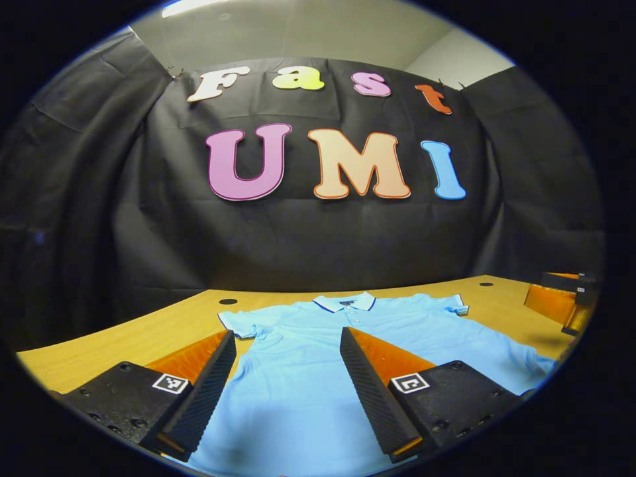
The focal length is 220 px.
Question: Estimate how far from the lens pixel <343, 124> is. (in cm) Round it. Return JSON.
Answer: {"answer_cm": 68}

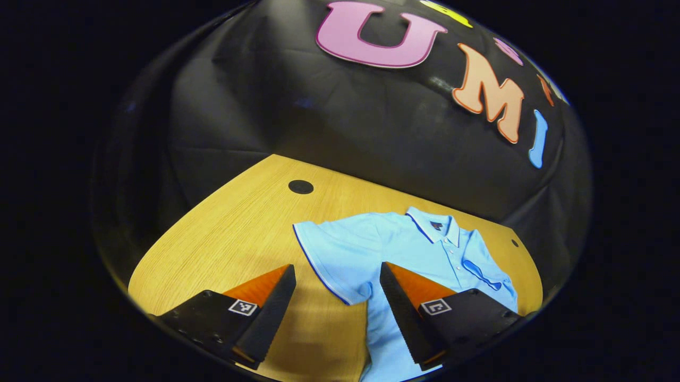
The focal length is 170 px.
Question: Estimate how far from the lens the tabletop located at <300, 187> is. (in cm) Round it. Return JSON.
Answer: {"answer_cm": 36}

